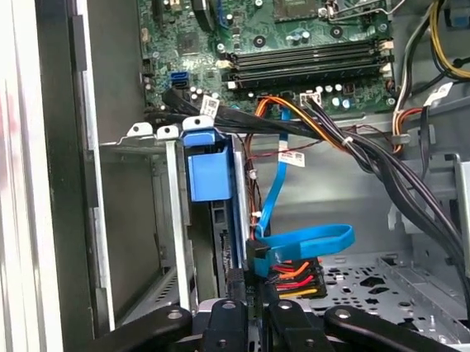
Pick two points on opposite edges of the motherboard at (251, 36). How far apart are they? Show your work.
Physical span ≈ 24.5 cm
Opposite edges: (141, 36), (390, 36)
Span in the image = 390 − 141 = 249 px
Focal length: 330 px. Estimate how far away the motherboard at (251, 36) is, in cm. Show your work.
Depth = focal length × physical span ÷ span in the image = 330 × 24.5 ÷ 249 = 32.5 cm
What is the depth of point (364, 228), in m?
0.330
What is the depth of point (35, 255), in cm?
36.4
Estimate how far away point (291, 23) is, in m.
0.322
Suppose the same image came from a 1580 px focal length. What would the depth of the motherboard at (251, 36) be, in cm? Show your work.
Depth = focal length × physical span ÷ span in the image = 1580 × 24.5 ÷ 249 = 155.5 cm
